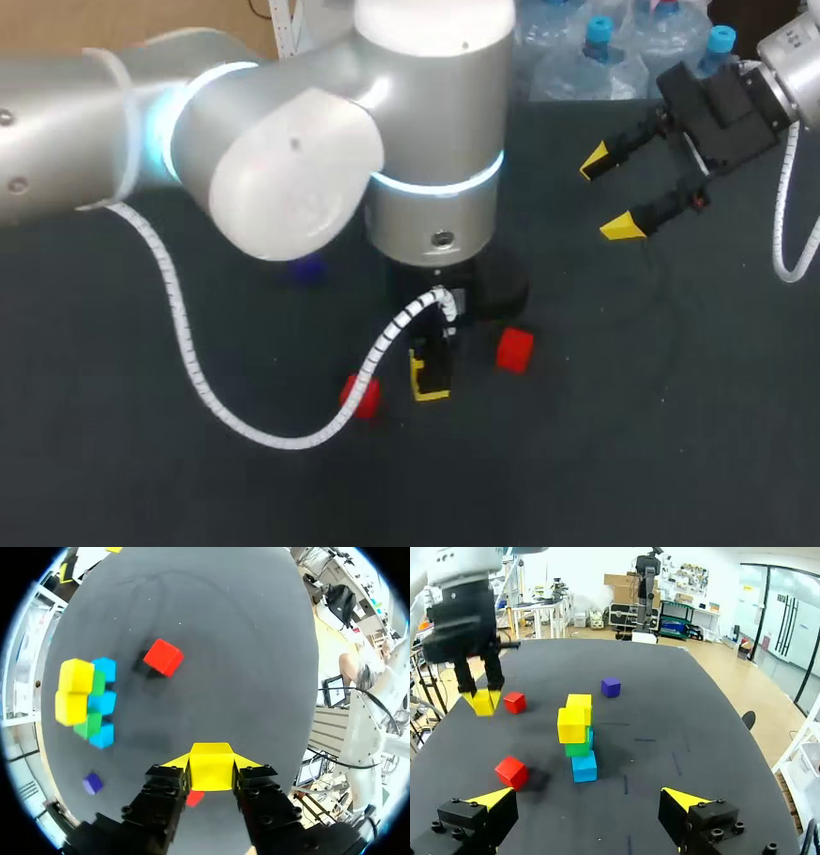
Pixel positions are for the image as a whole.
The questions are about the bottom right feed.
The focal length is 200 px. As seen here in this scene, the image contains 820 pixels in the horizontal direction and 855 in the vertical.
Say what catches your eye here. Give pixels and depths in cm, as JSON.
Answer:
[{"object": "purple cube", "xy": [610, 687], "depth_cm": 40.6}, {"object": "red cube", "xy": [511, 771], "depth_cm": 20.9}]

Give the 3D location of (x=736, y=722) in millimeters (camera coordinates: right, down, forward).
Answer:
(283, 41, 395)

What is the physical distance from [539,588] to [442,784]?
7.526ft

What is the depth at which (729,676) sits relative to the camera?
8.807 ft

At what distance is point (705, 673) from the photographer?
23.28 inches

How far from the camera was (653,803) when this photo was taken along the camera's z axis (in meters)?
0.227

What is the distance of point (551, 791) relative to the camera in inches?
8.89

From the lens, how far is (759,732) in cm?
165.1

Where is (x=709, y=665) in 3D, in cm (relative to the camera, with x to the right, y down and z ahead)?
(155.0, -61.5, 295.3)

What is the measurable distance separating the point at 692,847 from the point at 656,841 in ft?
0.536

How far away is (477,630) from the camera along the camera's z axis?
0.527 ft

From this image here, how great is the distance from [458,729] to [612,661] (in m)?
0.443

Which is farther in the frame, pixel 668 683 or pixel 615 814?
pixel 668 683

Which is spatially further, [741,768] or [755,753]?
[755,753]

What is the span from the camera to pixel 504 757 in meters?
0.258

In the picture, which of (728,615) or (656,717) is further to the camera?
(728,615)

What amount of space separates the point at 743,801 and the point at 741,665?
4009 mm

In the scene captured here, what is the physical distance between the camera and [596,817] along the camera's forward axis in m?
0.206
